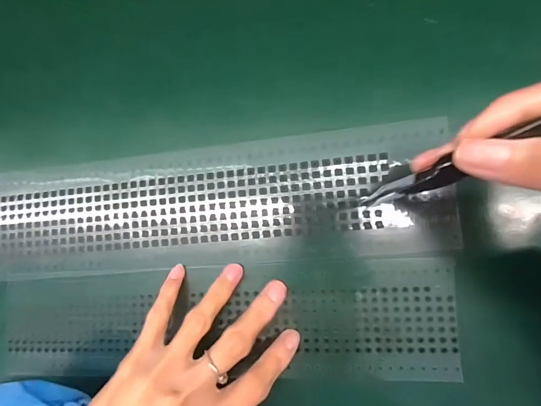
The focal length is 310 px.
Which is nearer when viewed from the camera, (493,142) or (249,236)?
(493,142)

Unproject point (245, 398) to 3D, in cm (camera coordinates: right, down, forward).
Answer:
(-1.3, 10.2, 16.2)

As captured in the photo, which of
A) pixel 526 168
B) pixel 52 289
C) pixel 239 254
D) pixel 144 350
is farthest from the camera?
pixel 52 289

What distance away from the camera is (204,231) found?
0.209 metres

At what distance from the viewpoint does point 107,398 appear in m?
0.156

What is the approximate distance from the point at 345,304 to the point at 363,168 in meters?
0.094

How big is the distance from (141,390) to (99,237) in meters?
0.109

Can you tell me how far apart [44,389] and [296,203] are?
17.9 centimetres

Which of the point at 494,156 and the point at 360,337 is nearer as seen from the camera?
the point at 494,156

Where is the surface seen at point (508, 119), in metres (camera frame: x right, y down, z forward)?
(0.087, -0.031, 0.121)

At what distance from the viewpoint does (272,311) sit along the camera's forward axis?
0.187 m

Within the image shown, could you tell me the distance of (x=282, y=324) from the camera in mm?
197

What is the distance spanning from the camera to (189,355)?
17.0cm

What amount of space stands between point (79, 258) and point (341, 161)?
194mm

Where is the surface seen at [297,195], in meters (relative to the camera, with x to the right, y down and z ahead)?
(0.017, -0.005, 0.203)

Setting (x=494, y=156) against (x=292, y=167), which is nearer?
(x=494, y=156)

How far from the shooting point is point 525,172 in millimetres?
113

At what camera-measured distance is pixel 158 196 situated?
8.37 inches

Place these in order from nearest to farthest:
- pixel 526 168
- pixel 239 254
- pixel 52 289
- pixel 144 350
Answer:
1. pixel 526 168
2. pixel 144 350
3. pixel 239 254
4. pixel 52 289

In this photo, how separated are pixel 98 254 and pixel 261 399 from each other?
14.4 cm

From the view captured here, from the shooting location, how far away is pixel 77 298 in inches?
9.63

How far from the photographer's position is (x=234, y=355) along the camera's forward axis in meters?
0.170

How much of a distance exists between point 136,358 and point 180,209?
9.3 centimetres
